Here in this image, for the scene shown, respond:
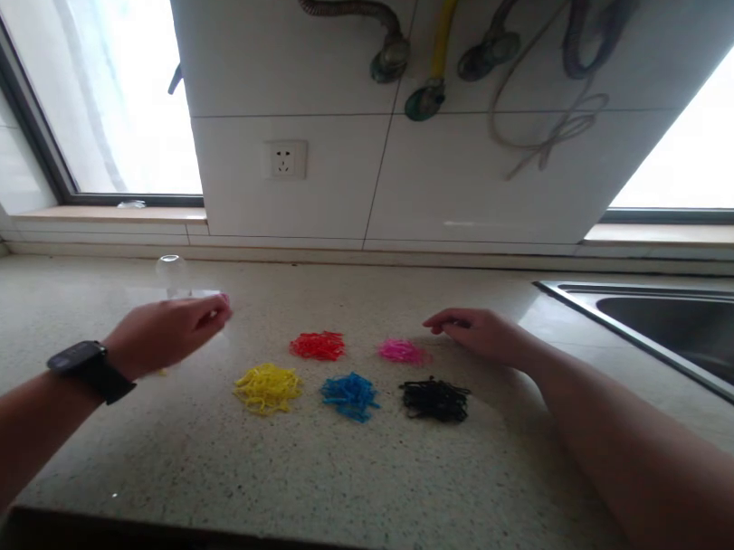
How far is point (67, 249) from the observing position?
1.768ft

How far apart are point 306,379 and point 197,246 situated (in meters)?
0.500

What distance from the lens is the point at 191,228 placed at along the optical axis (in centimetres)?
58.5

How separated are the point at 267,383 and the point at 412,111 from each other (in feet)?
1.969

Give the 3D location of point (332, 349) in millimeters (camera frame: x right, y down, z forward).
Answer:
(-46, 131, 375)

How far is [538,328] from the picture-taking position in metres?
0.542

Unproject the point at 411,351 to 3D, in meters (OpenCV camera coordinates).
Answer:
(0.054, 0.134, 0.402)

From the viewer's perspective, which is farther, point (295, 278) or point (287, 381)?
point (295, 278)

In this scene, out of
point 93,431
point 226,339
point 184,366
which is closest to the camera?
point 93,431

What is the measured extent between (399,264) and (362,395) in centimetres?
46.1

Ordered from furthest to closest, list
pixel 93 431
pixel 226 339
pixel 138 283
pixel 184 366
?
pixel 138 283 > pixel 226 339 > pixel 184 366 > pixel 93 431

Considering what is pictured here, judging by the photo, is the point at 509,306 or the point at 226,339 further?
the point at 509,306

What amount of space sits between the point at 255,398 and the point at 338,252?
473 millimetres

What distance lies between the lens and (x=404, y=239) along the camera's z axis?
691 mm

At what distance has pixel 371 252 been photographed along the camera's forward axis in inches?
27.42

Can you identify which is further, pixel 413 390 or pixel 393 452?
pixel 413 390

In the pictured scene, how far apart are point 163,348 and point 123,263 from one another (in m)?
0.534

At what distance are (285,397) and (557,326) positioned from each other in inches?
18.03

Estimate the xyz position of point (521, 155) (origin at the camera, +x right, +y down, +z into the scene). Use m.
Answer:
(0.248, -0.271, 0.606)

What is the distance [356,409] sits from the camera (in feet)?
0.978

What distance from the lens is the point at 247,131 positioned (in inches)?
19.46

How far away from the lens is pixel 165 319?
0.223 m

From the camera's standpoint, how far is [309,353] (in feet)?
1.188
